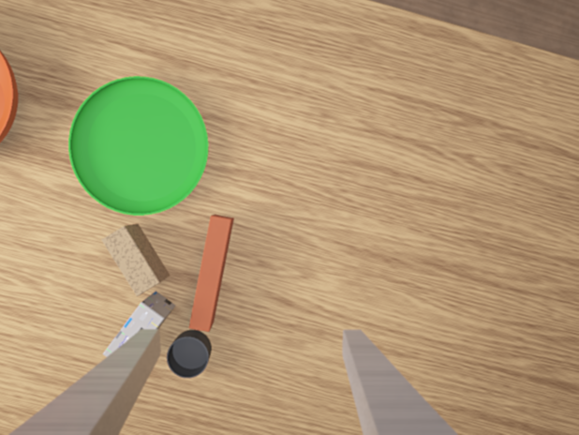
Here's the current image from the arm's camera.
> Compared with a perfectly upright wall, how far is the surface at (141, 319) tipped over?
About 90 degrees
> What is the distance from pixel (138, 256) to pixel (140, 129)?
About 13.5 cm
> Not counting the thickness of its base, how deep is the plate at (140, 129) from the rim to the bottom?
About 1.1 cm
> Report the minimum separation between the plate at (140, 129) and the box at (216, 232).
About 3.2 cm
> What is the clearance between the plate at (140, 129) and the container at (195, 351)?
About 13.0 cm
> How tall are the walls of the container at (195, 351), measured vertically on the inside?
About 1.9 cm
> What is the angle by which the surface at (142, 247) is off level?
About 89 degrees
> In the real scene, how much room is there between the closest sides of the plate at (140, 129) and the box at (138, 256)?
About 0.9 cm
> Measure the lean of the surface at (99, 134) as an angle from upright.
About 90 degrees
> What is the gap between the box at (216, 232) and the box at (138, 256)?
About 3.5 cm
